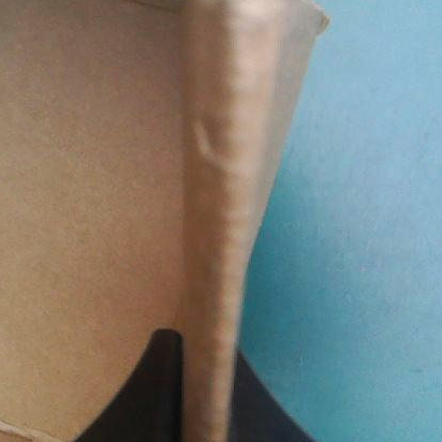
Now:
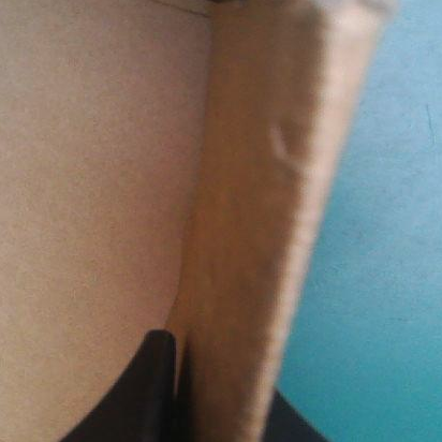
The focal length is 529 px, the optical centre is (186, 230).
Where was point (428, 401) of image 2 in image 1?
out of view
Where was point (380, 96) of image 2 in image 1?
[400, 228]
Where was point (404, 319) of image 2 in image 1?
[424, 375]
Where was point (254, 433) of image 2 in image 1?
on the gripper
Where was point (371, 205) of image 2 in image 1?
[398, 294]
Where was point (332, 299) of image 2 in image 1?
[374, 357]
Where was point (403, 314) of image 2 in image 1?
[423, 372]
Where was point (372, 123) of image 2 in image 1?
[397, 244]
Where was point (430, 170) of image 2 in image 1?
[434, 274]
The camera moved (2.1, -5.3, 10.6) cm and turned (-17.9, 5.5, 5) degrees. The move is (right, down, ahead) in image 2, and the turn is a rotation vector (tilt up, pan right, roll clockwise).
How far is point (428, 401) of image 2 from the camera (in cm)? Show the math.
Same point in image 1: out of view, so can't triangulate
Depth by eye ≈ 18.5 cm
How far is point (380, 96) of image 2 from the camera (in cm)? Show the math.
Same point in image 1: (400, 228)
Lens distortion: small
Corrected for the turn = (400, 228) rotated by (17.9, -5.5, -5) degrees = (345, 43)
Shift in y = 43 - 96 = -53 px
Pixels from centre = 43 - 230 = -187 px
Depth = (focal length · move down - pixels from centre · move ahead) / shift = (529 · (-5.3) - (-187) · 10.6) / (-53) = (-2803.7 - (-1982.2)) / (-53) = -821.5 / (-53) = 15.5 cm
